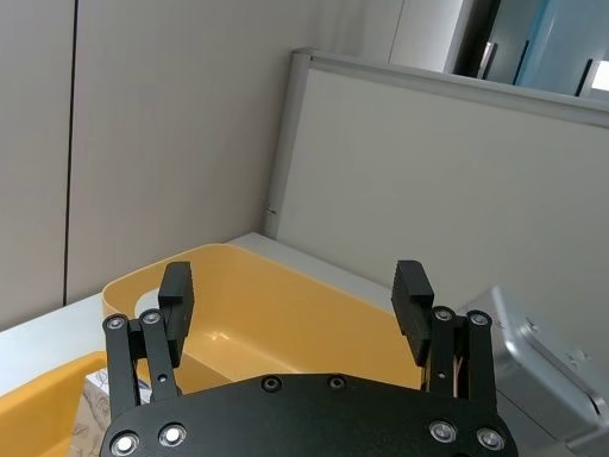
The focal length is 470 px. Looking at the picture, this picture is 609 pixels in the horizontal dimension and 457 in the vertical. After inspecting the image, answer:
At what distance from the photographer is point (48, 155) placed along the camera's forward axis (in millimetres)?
476

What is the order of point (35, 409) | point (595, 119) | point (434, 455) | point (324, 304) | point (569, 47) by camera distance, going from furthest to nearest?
point (569, 47)
point (595, 119)
point (324, 304)
point (35, 409)
point (434, 455)

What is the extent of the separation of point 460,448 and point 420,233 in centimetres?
68.1

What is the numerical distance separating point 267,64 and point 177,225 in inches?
11.44

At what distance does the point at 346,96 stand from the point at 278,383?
71.1cm

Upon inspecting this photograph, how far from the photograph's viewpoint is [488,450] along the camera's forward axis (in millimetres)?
110

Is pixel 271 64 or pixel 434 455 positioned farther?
pixel 271 64

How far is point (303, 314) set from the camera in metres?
0.501

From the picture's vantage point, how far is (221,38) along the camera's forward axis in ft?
2.031

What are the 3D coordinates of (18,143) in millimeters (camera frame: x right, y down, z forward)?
(-283, -84, 442)

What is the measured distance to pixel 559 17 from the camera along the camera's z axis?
2265 millimetres

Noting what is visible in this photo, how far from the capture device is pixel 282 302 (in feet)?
1.676

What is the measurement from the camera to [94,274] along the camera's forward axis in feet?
2.010

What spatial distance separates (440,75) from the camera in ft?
2.242

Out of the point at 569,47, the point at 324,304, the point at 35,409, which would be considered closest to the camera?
the point at 35,409

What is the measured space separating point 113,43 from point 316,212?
474 millimetres

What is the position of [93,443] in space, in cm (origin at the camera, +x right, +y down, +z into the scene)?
(-14.9, 15.2, 32.3)

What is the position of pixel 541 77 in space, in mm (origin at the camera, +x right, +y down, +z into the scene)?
(1172, -745, 2351)

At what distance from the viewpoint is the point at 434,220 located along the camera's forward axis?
2.482 feet

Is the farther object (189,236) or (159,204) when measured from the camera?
(189,236)

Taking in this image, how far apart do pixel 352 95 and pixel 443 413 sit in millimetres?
712

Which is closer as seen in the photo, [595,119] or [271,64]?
[595,119]

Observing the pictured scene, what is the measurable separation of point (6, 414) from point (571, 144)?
27.45 inches
